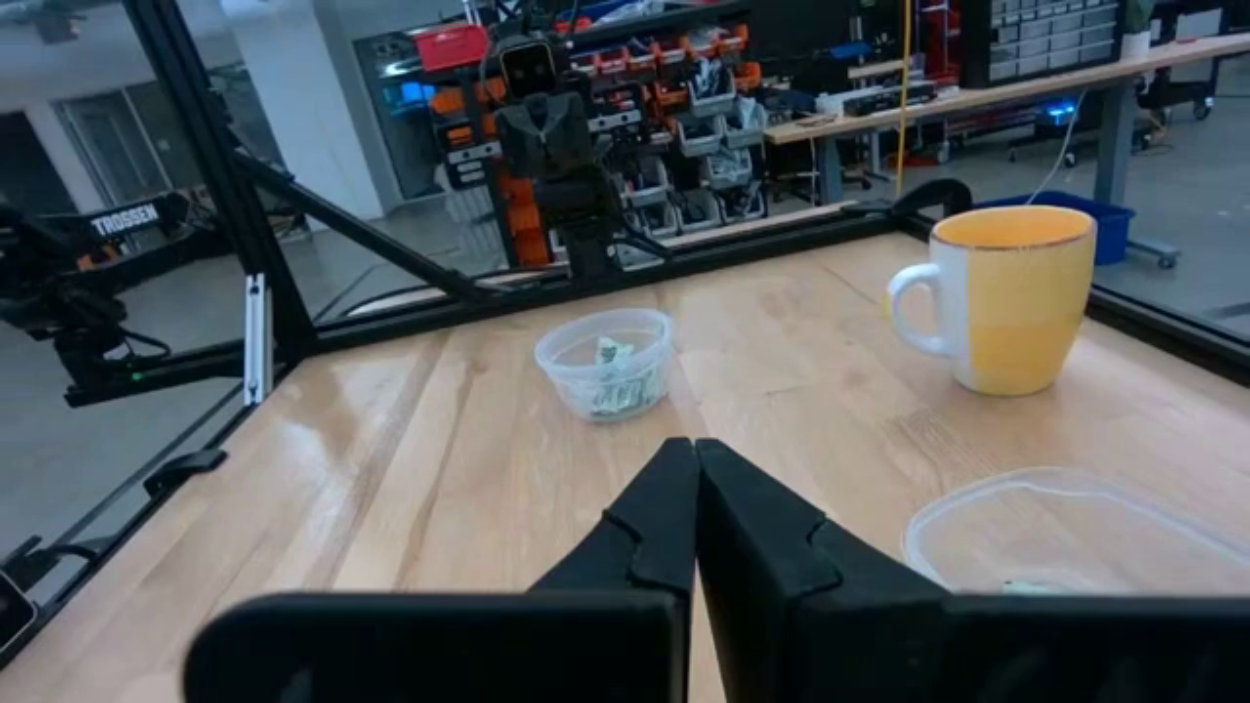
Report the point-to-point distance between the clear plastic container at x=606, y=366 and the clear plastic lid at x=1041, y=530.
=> 26.8cm
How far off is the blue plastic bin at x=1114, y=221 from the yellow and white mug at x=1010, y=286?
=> 266.4cm
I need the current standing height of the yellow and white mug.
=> 10.7cm
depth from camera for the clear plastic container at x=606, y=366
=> 44.6cm
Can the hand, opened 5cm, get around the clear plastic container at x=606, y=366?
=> no
